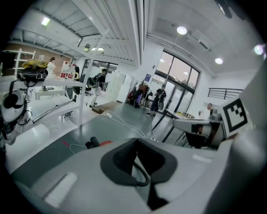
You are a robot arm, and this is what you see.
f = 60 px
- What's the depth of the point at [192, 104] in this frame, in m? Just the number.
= 3.78
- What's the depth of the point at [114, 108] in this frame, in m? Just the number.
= 2.41
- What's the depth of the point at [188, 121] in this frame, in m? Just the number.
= 0.12
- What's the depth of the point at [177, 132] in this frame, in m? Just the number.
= 2.18
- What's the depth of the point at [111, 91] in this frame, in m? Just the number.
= 3.68
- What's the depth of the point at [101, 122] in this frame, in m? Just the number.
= 1.28
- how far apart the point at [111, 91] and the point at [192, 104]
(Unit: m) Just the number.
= 5.86
